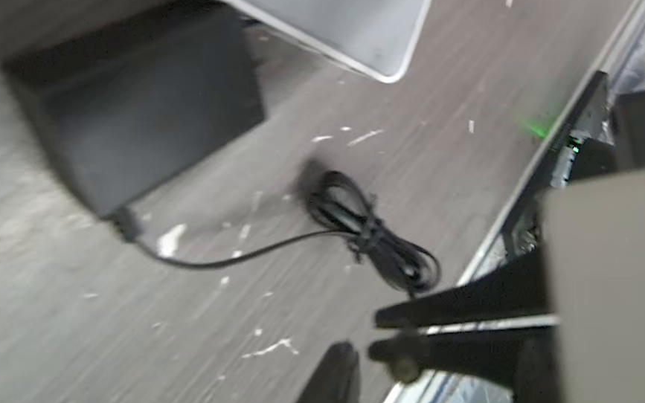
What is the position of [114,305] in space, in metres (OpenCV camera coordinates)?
(-0.059, 0.027, 0.177)

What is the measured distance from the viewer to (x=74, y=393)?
7.10 inches

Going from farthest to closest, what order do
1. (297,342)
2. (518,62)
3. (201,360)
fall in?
1. (518,62)
2. (297,342)
3. (201,360)

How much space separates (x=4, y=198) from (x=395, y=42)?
0.124 metres

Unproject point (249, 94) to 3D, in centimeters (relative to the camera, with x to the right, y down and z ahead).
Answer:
(-2.0, -2.9, 14.7)

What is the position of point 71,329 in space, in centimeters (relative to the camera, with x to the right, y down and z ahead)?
(-6.8, 3.1, 17.1)

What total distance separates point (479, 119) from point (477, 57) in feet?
0.130

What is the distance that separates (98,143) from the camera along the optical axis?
0.126 meters

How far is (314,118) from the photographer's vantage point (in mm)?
203

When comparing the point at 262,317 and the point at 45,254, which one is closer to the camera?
the point at 45,254

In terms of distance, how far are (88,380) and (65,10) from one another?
0.104 metres

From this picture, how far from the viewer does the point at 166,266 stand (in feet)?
0.603

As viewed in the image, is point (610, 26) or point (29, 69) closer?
point (29, 69)

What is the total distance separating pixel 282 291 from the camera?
0.747 ft

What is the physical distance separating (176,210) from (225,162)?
20 millimetres

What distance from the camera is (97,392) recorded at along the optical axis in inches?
7.31

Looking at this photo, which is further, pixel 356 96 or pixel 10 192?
pixel 356 96

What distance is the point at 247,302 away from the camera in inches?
8.52

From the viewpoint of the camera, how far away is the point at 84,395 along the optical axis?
0.182 m

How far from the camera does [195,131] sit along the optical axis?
0.141 meters

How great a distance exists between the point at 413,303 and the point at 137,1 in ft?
0.355

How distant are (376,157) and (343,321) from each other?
0.080 metres

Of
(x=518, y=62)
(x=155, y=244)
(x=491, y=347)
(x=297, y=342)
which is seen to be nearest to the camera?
(x=491, y=347)
